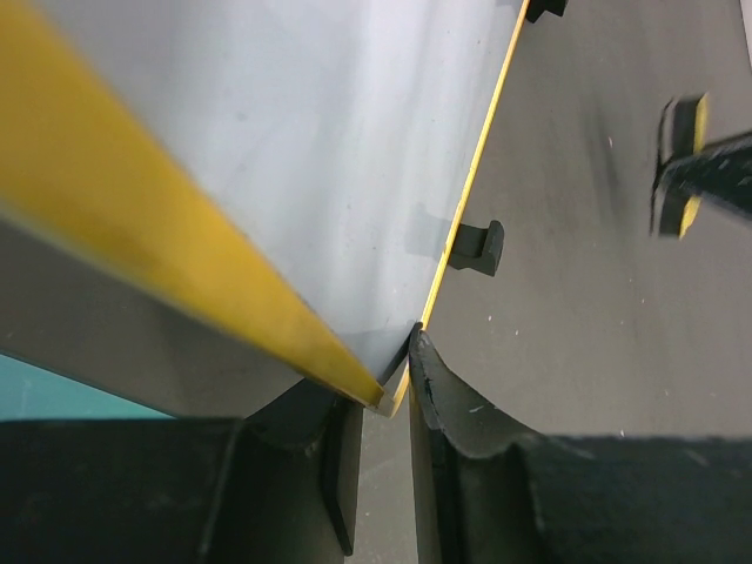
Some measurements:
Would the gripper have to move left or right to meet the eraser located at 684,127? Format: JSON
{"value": "right"}
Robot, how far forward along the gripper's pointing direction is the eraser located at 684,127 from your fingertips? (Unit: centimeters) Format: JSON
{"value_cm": 12.6}
